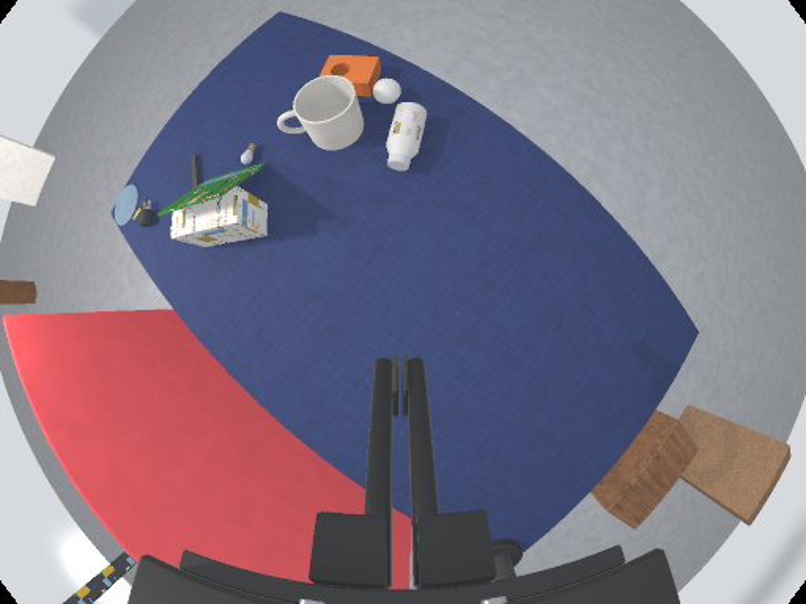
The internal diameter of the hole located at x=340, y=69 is 3.2 centimeters.
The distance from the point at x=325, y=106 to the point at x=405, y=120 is 14.6 centimeters.
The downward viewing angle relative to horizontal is 88 deg.
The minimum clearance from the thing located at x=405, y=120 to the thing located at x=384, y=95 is 2.1 centimeters.
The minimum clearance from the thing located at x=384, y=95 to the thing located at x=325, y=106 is 3.0 centimeters.
